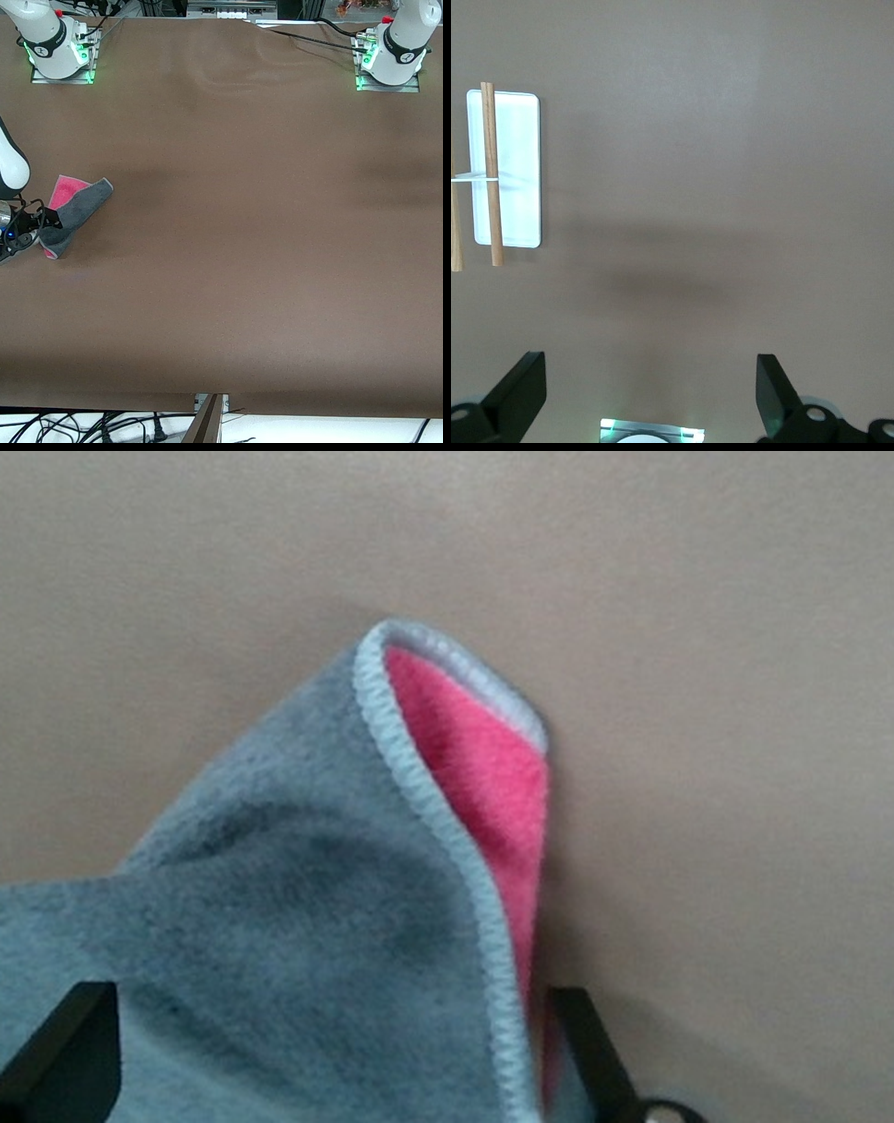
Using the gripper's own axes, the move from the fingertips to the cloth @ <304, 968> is 0.6 cm left, 1.2 cm up and 0.6 cm back.
